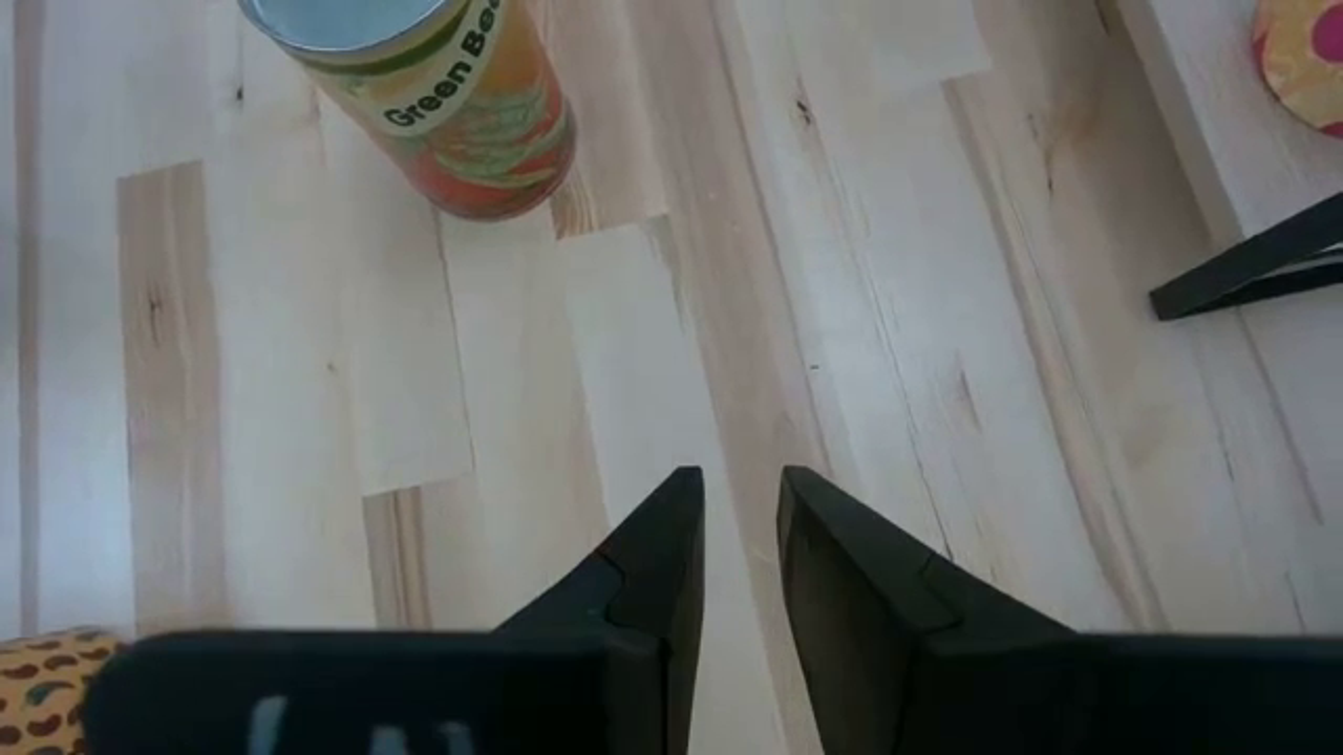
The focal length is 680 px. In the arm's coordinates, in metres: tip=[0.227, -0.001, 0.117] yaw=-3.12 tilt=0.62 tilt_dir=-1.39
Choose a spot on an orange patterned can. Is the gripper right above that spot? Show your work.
Orange patterned can: at (431, 66)
Where the gripper would land: (752, 531)
Gap right in the image ≈ -0.081 m
Gap up in the image ≈ 0.115 m
Image right, in the arm's axes = (cos(yaw), sin(yaw)) = (cos(-3.12), sin(-3.12)) = (-1.000, -0.022)
Image up, in the arm's axes = (-sin(yaw), cos(yaw)) = (0.022, -1.000)
Move = gap right × image right + gap up × image up = -0.081 × (-1.000, -0.022) + 0.115 × (0.022, -1.000) = (0.084, -0.113) m
New position = tip + move = (0.227, -0.001) + (0.084, -0.113) = (0.311, -0.114) m
Length of the move = √(0.084² + (-0.113)²) = 0.141 m
Lined up (within 0.02 m)? 0.141 ≥ 0.02, so no
